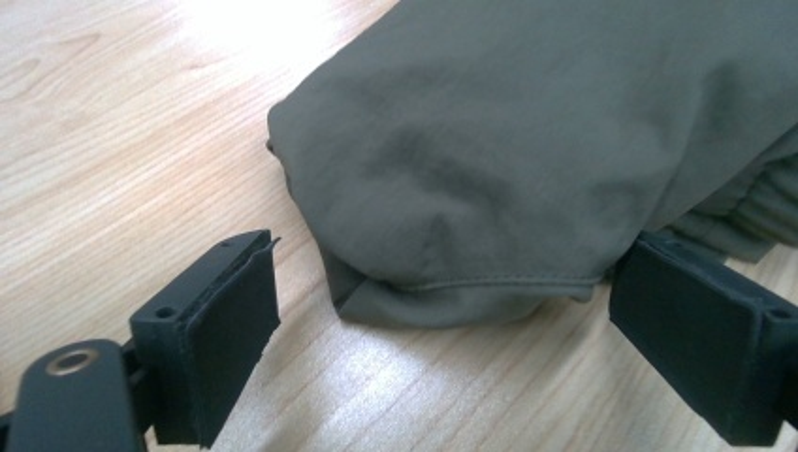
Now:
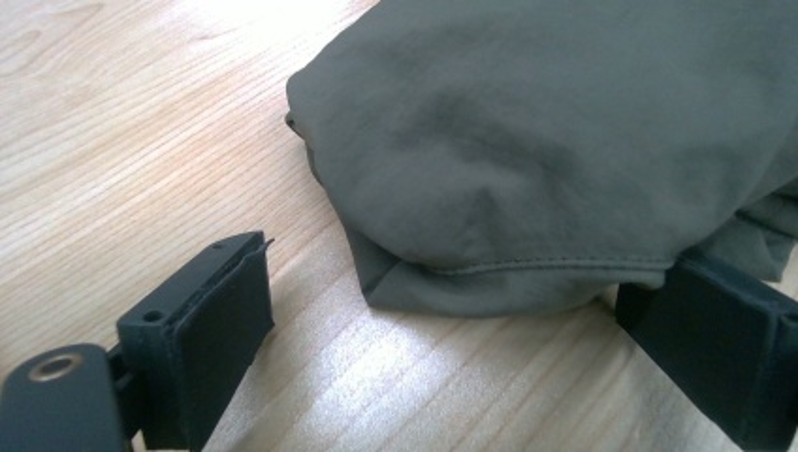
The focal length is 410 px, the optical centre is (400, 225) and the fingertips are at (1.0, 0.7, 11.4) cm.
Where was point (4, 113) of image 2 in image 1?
[2, 137]
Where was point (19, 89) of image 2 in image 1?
[18, 114]
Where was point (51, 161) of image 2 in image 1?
[46, 181]
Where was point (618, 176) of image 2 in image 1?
[548, 206]
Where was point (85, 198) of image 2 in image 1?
[78, 217]
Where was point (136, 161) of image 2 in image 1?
[127, 182]
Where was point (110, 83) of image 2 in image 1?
[104, 109]
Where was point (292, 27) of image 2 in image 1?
[277, 57]
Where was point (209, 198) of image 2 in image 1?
[195, 217]
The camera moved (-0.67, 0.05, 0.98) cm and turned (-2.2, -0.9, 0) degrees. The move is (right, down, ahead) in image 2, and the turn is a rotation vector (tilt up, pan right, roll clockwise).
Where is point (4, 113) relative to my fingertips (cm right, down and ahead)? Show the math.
Same point in image 1: (2, 137)
Lens distortion: small
Corrected for the turn = (2, 137) rotated by (2.2, 0.9, 0) degrees = (11, 122)
Parallax in y = 122 - 113 = 9 px, too small to triangulate
Estimated depth ≈ 14.0 cm
Right of the camera = (x - centre x) × depth / focal length = (4 - 400) × 14.0 / 410 = -13.5 cm
Down from the camera = (y - centre y) × depth / focal length = (113 - 225) × 14.0 / 410 = -3.8 cm
From the fingertips = (right, down, depth) - fingertips = (-13.5, -3.8, 14.0) - (1.0, 0.7, 11.4) = (-14.5, -4.5, 2.6) cm
Would the fingertips close on that exact spot? no
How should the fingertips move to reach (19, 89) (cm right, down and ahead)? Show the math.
Same point in image 1: (18, 114)
Lens distortion: small
Corrected for the turn = (18, 114) rotated by (2.2, 0.9, 0) degrees = (26, 99)
Parallax in y = 99 - 89 = 10 px
Pixels from centre = 99 - 225 = -126 px
Depth = (focal length × move down - pixels from centre × move ahead) / parallax = (410 × 0.05 - (-126) × 0.98) / 10 = (20.5 - (-123.48)) / 10 = 143.98 / 10 = 14.4 cm
Right of the camera = (x - centre x) × depth / focal length = (19 - 400) × 14.4 / 410 = -13.4 cm
Down from the camera = (y - centre y) × depth / focal length = (89 - 225) × 14.4 / 410 = -4.8 cm
From the fingertips = (right, down, depth) - fingertips = (-13.4, -4.8, 14.4) - (1.0, 0.7, 11.4) = (-14.4, -5.5, 3.0) cm
Would the fingertips close on that exact spot? no
